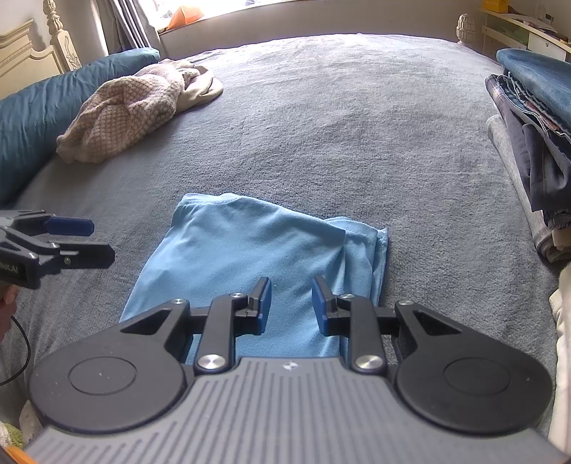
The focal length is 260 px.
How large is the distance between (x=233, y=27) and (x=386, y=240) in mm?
1688

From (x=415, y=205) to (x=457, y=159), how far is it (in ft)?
0.343

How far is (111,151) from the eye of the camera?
1.459 ft

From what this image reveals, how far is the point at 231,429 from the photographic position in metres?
0.037

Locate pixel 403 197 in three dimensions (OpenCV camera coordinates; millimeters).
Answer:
(121, -35, 252)

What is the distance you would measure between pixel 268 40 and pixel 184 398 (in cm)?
172.0

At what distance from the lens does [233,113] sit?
17.53 inches

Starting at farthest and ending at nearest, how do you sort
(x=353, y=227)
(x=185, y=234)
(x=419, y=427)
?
(x=185, y=234), (x=353, y=227), (x=419, y=427)

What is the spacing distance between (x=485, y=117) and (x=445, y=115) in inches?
3.26

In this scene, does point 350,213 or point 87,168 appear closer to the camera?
point 350,213

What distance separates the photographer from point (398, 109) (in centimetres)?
35.4

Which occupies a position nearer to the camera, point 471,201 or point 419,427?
point 419,427

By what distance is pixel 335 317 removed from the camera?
0.089m

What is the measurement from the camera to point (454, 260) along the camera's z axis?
197mm

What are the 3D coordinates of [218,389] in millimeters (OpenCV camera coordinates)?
(-14, 33, 48)

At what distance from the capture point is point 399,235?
0.227 meters

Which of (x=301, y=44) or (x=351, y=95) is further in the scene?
(x=301, y=44)

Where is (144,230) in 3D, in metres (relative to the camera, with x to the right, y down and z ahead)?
(-0.177, 0.000, 0.300)

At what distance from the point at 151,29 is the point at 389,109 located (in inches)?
67.43

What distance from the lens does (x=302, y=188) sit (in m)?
0.288

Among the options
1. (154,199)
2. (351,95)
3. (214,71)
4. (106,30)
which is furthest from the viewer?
(106,30)

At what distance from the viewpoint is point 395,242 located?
223 mm

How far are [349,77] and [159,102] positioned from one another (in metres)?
0.381
